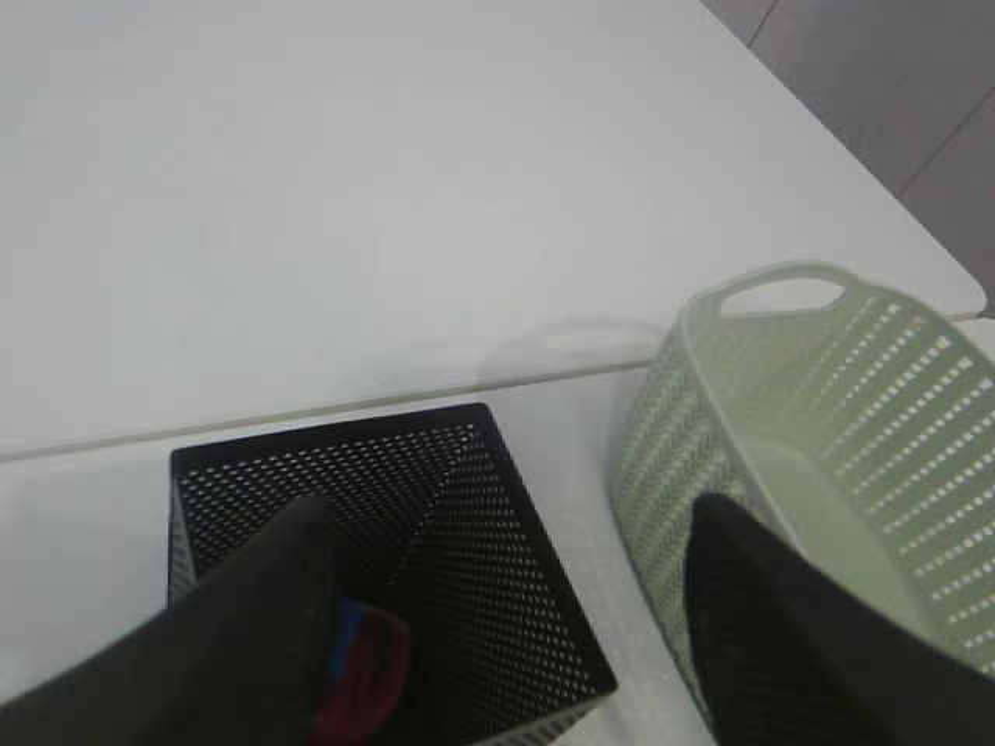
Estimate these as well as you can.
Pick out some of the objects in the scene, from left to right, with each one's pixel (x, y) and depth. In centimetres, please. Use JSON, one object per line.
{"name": "red and blue object", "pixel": [369, 662], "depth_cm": 22.2}
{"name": "black mesh basket", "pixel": [437, 527], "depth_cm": 21.5}
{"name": "light green plastic basket", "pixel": [858, 428], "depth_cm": 35.1}

